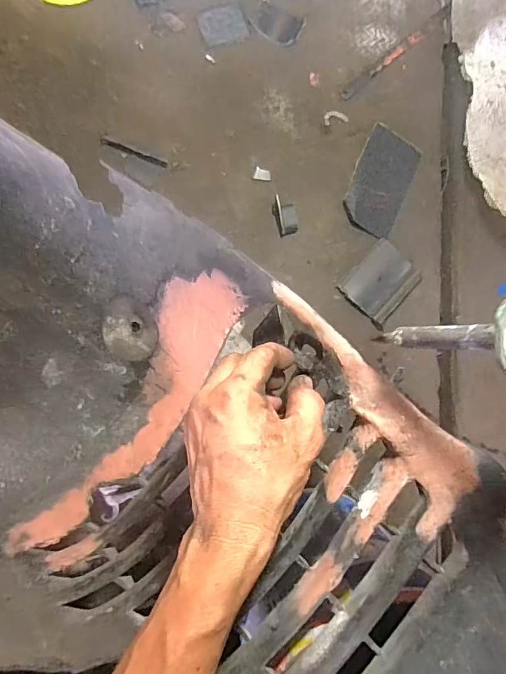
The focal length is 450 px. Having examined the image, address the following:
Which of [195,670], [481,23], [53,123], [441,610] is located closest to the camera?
[195,670]

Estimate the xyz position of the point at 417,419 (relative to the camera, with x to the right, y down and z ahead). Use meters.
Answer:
(0.104, 0.053, 0.283)

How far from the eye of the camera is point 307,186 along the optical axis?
0.511m

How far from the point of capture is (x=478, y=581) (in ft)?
0.789

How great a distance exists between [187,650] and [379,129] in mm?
513

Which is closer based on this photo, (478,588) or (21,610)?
(478,588)

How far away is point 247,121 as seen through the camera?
0.503 meters

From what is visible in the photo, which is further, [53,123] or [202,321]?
[53,123]

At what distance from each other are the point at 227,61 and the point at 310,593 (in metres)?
0.525

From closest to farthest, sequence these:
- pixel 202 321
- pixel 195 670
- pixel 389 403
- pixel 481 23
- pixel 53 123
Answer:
pixel 195 670 < pixel 389 403 < pixel 202 321 < pixel 53 123 < pixel 481 23

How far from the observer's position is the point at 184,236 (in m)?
0.348

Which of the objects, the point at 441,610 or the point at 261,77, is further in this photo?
the point at 261,77

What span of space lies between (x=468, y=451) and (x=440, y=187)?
37.8cm

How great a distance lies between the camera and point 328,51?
51.8cm

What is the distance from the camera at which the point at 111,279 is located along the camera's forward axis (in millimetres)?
422

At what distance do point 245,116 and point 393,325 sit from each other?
0.289 metres

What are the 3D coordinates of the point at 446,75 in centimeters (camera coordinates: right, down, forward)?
(23.2, -31.4, 53.5)

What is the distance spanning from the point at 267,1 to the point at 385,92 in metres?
0.168

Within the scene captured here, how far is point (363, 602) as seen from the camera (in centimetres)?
26.6

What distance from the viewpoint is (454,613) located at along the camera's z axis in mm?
240

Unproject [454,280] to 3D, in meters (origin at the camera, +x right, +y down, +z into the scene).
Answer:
(0.239, -0.067, 0.529)

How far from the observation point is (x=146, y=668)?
0.219 metres

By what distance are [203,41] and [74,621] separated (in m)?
0.565
